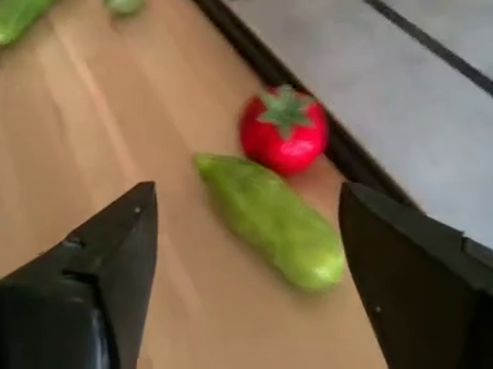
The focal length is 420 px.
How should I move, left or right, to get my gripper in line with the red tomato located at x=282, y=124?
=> Hmm, right.
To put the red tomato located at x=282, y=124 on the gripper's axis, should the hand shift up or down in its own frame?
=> Move down.
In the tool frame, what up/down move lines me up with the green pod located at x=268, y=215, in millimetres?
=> Shift 91 mm down.
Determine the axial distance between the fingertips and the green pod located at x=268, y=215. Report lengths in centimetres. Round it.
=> That'd be 15 cm.
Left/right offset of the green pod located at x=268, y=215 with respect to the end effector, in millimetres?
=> 29 mm to the right, roughly.
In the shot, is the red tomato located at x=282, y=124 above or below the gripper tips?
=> In the shot, the red tomato located at x=282, y=124 is above the gripper tips.
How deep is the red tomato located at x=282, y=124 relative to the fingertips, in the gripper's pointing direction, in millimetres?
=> Around 195 mm to go.
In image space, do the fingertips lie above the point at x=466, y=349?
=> Yes.
